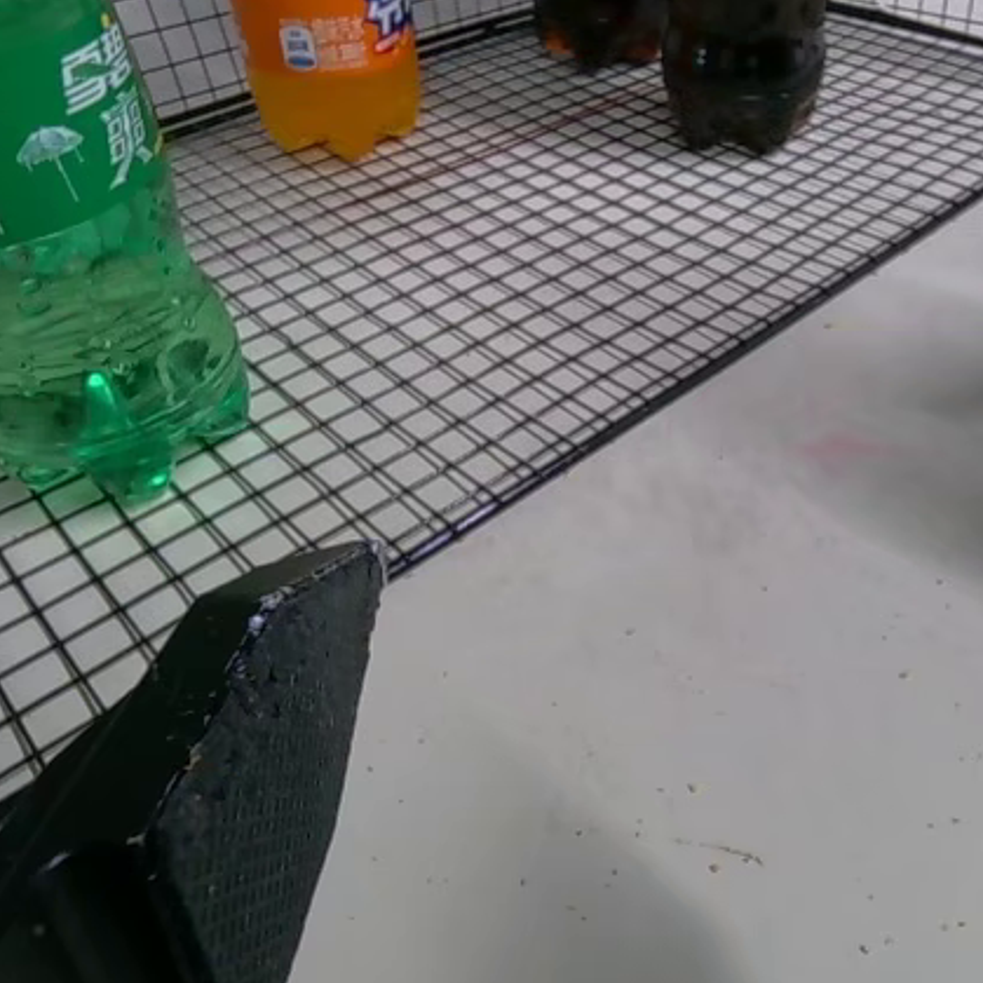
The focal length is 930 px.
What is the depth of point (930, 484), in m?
0.213
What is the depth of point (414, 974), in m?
0.136
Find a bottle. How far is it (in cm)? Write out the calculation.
Pixel: (317, 1)
Edge pixels: (248, 53), (413, 30)
Apparent span = √((413 − 248)² + (53 − 30)²) = 167 px
True span ≈ 5.7 cm
Distance from the camera = focal length × true span ÷ apparent span = 930 × 5.7 ÷ 167 = 31.7 cm
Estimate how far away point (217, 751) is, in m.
0.064
